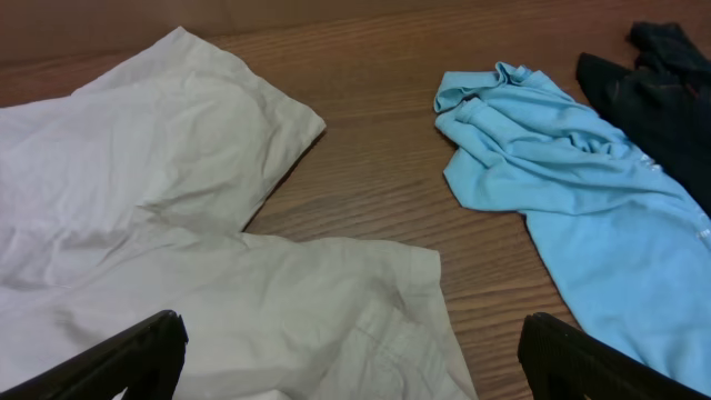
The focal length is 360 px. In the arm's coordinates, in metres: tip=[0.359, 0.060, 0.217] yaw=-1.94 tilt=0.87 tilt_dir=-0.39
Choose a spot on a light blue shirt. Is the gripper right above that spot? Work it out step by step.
Light blue shirt: pixel (544, 162)
Where the gripper would land: (347, 355)
Offset right in the picture ≈ 0.195 m
Offset up in the picture ≈ 0.177 m
Picture right, in the arm's axes = (cos(yaw), sin(yaw)) = (cos(-1.94), sin(-1.94)) = (-0.361, -0.933)
Picture up, in the arm's axes = (-sin(yaw), cos(yaw)) = (0.933, -0.361)
Move = offset right * picture right + offset up * picture up = 0.195 * (-0.361, -0.933) + 0.177 * (0.933, -0.361) = (0.095, -0.246) m
Goal = tip + move = (0.359, 0.060) + (0.095, -0.246) = (0.454, -0.186) m
Distance to move = sqrt(0.095^2 + (-0.246)^2) = 0.264 m
Lined up (within 0.02 m)? 0.264 >= 0.02, so no
